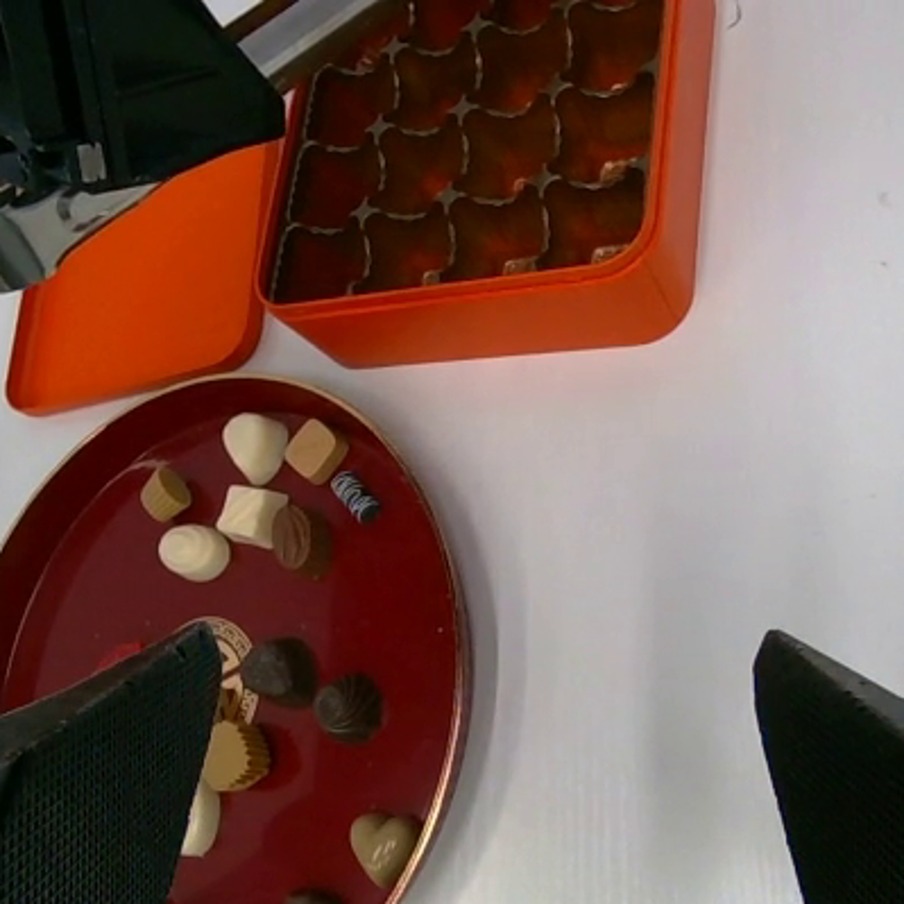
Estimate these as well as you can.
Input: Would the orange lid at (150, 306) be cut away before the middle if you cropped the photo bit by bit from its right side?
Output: no
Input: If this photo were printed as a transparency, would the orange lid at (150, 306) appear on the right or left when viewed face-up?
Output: left
